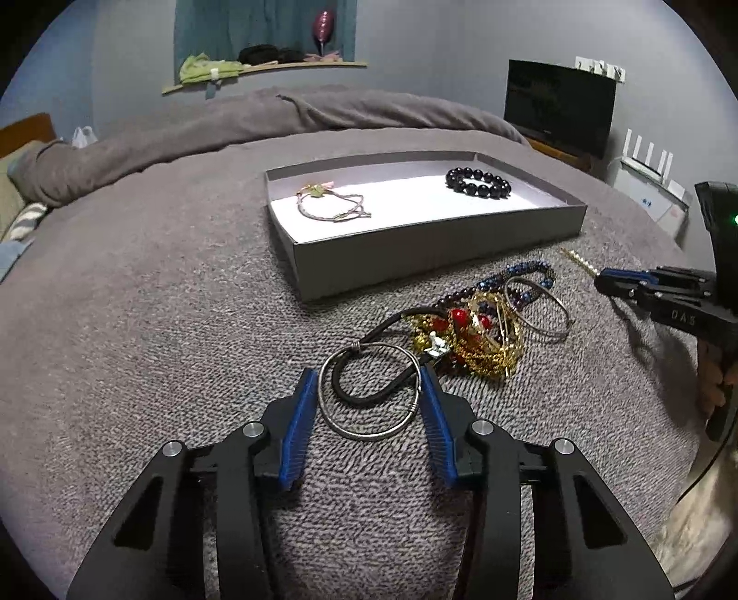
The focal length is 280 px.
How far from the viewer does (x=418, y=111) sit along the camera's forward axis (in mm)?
692

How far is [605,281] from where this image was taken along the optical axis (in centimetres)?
17.7

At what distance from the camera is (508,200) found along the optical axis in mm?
292

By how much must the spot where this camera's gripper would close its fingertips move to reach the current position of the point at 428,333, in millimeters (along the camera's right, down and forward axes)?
(28, -21, 2)

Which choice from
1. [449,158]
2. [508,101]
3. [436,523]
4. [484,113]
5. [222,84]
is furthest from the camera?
[222,84]

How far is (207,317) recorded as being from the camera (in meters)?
0.15

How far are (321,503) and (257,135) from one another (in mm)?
775

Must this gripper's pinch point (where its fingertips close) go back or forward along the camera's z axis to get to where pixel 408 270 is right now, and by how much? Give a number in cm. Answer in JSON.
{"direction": "forward", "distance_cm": 3.9}

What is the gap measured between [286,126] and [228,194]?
1.438 feet

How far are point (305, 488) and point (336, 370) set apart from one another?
0.174 ft

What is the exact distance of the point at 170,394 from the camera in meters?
0.11

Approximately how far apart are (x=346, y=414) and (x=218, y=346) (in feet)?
0.26

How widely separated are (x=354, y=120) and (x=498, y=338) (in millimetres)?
741

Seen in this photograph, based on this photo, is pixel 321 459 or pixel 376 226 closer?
pixel 321 459

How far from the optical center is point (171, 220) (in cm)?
27.3

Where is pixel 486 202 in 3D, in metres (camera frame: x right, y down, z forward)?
(0.129, -0.113, 0.282)

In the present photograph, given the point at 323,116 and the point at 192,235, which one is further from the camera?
the point at 323,116

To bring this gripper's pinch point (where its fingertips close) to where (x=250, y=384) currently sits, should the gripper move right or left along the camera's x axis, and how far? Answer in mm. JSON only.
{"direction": "left", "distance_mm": 54}

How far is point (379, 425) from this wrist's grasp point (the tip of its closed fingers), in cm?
3.0

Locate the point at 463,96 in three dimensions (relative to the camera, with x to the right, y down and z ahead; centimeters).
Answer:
(77.0, -171.1, 177.7)

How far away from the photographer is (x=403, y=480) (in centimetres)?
8.9

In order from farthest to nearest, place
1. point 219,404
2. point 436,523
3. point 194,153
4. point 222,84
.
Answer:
1. point 222,84
2. point 194,153
3. point 219,404
4. point 436,523

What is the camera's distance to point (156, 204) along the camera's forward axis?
0.32m

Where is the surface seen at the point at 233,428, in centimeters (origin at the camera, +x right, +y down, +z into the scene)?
(-5.6, 5.1, 9.9)

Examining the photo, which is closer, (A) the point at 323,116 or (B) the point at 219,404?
(B) the point at 219,404

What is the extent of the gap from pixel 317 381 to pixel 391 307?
0.06m

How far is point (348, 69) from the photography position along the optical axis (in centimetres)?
170.7
